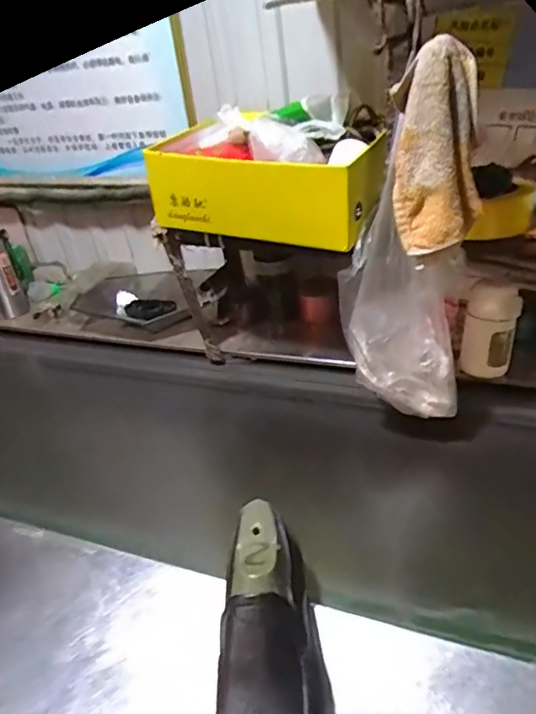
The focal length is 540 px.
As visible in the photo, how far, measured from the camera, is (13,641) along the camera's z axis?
0.560 meters

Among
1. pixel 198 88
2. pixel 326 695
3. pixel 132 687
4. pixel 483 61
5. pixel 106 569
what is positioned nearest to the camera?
pixel 326 695

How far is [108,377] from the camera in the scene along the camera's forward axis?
43.77 inches

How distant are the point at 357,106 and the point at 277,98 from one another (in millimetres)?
231

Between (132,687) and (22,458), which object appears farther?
(22,458)

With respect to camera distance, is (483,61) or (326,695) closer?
(326,695)

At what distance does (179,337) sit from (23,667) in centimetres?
70.6

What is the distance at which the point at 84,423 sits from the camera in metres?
1.149

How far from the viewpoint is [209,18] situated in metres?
0.994

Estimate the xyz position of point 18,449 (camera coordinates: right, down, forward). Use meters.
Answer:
(-0.589, 0.218, 1.267)

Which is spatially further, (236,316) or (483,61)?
(236,316)

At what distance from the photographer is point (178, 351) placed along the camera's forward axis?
111.5cm

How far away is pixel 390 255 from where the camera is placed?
2.396 feet

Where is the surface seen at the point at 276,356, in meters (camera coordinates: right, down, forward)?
(0.017, -0.001, 1.001)

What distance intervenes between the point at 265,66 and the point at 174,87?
42.2 cm

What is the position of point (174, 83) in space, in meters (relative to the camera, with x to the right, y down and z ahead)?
(-0.229, -0.666, 1.304)

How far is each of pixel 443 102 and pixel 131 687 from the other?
67.8 cm

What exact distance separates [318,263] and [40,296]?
0.744 metres

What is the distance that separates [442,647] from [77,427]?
0.883 metres

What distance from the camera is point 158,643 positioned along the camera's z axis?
1.784ft

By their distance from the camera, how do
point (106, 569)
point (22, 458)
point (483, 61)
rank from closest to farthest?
1. point (106, 569)
2. point (483, 61)
3. point (22, 458)

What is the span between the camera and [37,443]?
125.8 centimetres

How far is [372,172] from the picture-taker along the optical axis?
749mm
